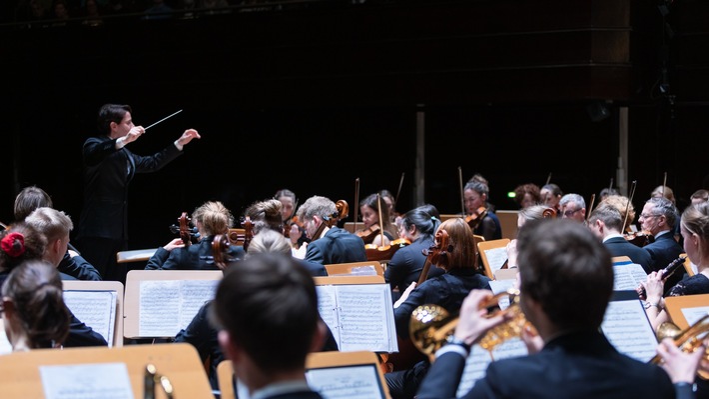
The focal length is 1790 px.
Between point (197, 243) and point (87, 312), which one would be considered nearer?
point (87, 312)

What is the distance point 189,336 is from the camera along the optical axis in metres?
7.29

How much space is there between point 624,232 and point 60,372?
11.2m

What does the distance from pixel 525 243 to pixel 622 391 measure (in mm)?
413

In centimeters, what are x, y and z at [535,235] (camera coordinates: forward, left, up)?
(404, -41, -8)

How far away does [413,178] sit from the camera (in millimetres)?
21370

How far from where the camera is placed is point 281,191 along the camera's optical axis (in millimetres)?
16979

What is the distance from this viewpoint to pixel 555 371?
3.85 meters

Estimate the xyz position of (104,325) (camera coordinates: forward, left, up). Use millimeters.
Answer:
(7645, 1068, -537)

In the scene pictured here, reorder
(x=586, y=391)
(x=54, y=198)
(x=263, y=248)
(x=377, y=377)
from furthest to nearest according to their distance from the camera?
(x=54, y=198)
(x=263, y=248)
(x=377, y=377)
(x=586, y=391)

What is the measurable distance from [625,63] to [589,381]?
47.2ft

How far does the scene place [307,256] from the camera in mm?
11706

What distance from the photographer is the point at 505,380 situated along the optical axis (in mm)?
3838

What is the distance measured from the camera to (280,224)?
1202cm

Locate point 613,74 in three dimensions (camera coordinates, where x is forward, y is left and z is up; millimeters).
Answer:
(17962, -2599, 1252)

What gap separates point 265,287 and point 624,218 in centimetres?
1037

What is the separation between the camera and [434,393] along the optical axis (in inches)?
159

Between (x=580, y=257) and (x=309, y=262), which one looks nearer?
(x=580, y=257)

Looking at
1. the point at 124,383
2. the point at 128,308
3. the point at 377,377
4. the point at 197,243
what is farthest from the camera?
the point at 197,243

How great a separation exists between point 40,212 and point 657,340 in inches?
119

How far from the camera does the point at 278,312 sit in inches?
139

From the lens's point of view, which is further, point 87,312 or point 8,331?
point 87,312

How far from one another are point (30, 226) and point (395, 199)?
13488mm
